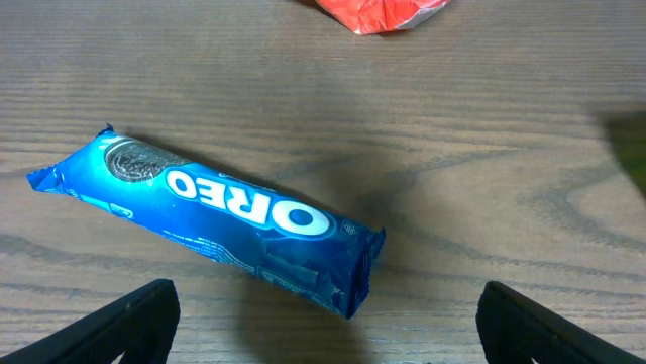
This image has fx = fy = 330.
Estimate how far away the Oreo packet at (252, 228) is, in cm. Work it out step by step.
True span ≈ 16.9 cm
Edge pixels: (73, 154), (369, 276)
Span in the image = √((369 − 73)² + (276 − 154)²) = 320 px
Depth = focal length × true span ÷ span in the image = 330 × 16.9 ÷ 320 = 17.4 cm
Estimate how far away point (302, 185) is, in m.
0.21
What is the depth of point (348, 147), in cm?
21.8
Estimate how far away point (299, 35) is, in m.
0.25
